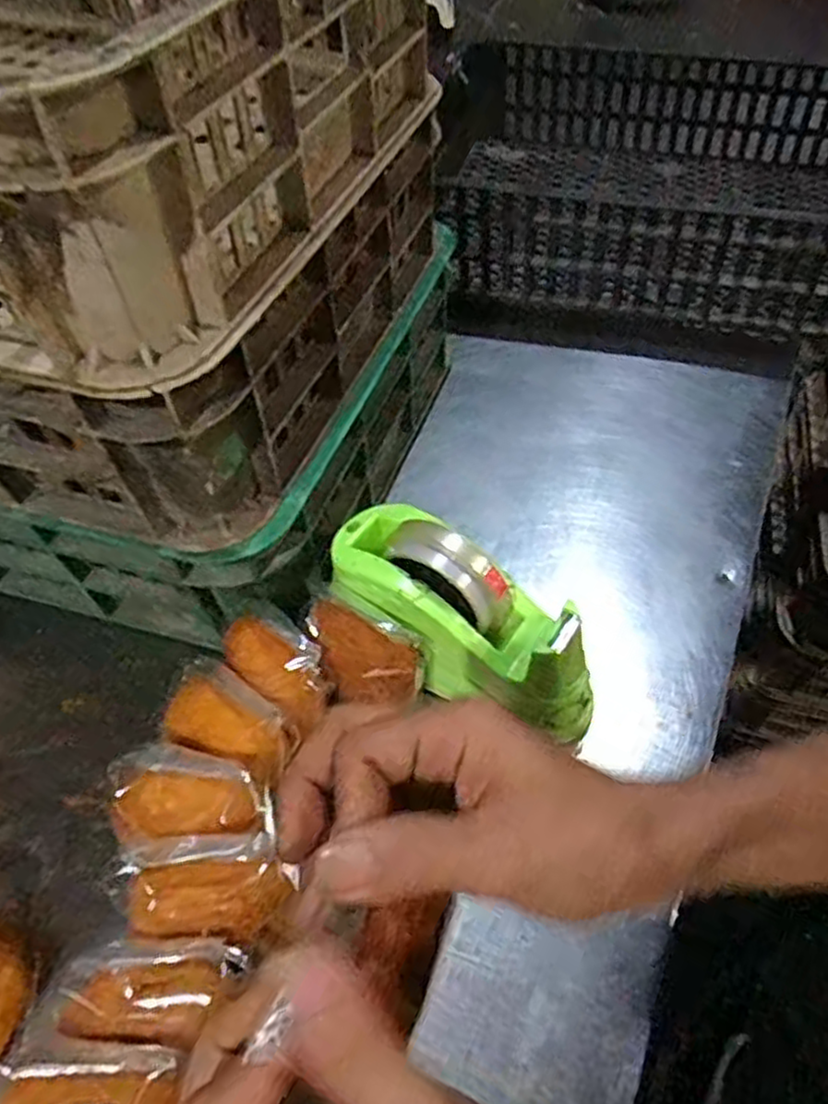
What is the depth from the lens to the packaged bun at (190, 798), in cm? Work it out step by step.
Opposite edges: (108, 806), (272, 806)
Actual size parallel to the image plane ≈ 9.1 cm
Apparent size = 272 - 108 = 164 px
Focal length ≈ 730 px
Distance = focal length · actual size / apparent size = 730 · 9.1 / 164 = 40.5 cm
